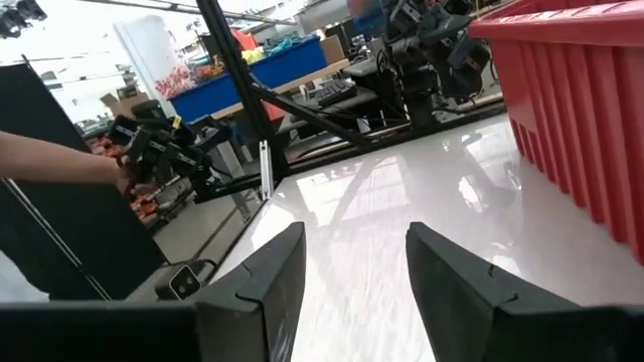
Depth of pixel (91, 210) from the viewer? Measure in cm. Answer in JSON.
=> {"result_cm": 240.1}
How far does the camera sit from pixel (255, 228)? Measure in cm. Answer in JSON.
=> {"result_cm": 65.1}
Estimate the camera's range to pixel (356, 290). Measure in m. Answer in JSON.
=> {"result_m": 0.384}
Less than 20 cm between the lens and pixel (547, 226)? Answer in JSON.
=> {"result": false}
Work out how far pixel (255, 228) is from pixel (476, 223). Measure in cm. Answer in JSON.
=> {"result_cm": 41.1}
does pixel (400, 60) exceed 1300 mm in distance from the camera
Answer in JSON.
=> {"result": false}
